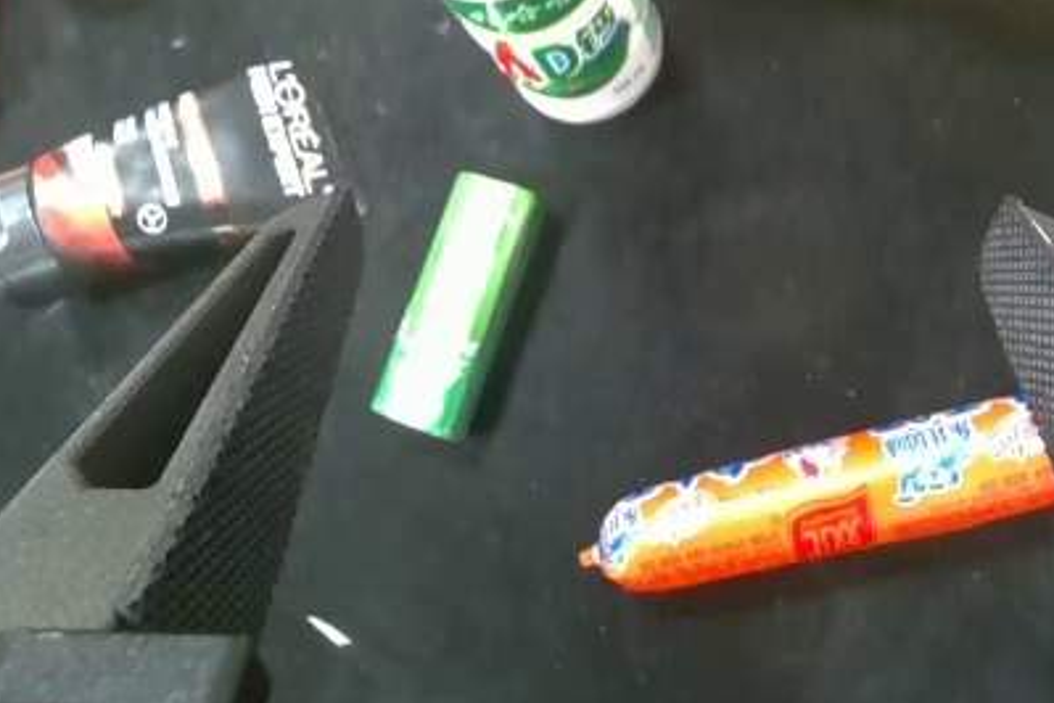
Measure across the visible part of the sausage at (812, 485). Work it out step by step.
True span ≈ 2.9 cm
Edges: (803, 448), (829, 555)
Apparent span = √((829 - 803)² + (555 - 448)²) = 110 px
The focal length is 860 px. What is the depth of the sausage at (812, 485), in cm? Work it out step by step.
Depth = focal length × true span / apparent span = 860 × 2.9 / 110 = 22.7 cm
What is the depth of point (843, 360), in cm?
25.5
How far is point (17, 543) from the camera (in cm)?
7.3
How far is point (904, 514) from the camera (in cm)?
22.1
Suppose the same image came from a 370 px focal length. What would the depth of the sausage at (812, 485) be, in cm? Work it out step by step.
Depth = focal length × true span / apparent span = 370 × 2.9 / 110 = 9.8 cm
